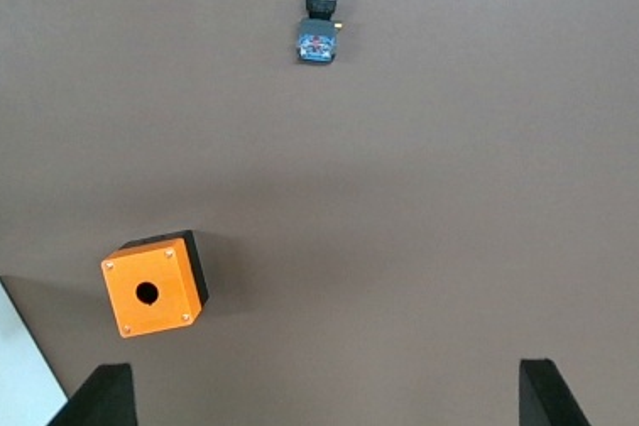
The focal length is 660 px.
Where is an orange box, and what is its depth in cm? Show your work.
Position in the image: (154, 279)
Opposite edges: (108, 296), (202, 273)
Size in pixels = sqrt((202 - 108)^2 + (296 - 273)^2) = 97 px
Real size ≈ 8.8 cm
Depth = focal length * real size / size in pixels = 660 * 8.8 / 97 = 59.9 cm
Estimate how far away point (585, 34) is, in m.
0.640
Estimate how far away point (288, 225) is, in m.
0.670
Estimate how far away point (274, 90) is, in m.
0.651
